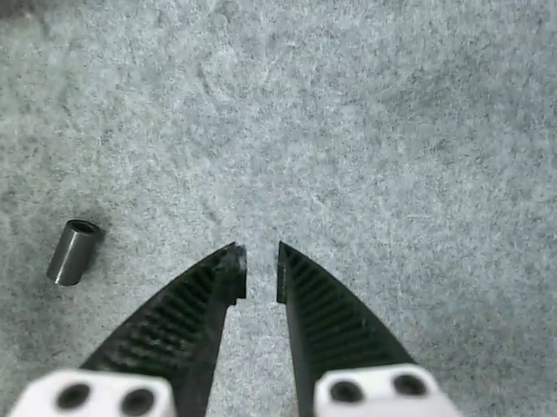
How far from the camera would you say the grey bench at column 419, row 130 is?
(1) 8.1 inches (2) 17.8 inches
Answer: (1) 8.1 inches
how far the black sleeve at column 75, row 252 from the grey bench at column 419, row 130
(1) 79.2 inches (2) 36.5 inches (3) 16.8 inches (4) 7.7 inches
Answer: (4) 7.7 inches
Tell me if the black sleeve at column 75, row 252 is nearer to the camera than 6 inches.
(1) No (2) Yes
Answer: (1) No
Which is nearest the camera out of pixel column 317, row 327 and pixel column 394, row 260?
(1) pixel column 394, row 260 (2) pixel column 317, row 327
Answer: (2) pixel column 317, row 327
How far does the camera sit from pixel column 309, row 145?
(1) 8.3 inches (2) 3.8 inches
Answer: (1) 8.3 inches
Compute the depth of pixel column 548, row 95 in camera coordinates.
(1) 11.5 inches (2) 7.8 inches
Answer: (2) 7.8 inches
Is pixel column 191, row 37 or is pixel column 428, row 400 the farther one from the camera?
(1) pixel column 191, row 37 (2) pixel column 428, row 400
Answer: (1) pixel column 191, row 37
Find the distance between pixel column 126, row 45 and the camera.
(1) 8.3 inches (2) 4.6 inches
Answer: (1) 8.3 inches
